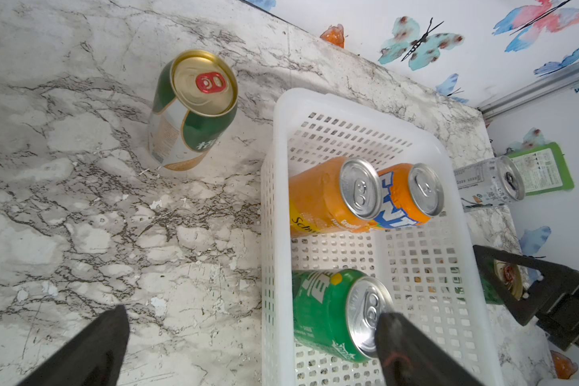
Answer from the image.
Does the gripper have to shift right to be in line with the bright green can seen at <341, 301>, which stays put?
Yes
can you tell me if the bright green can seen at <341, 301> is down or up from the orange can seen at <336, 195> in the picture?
down
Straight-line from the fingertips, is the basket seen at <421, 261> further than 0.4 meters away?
No
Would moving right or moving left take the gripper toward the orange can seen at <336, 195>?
right
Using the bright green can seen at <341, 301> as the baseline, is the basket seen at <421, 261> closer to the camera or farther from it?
farther
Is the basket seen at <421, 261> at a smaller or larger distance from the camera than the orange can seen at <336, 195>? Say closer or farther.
farther
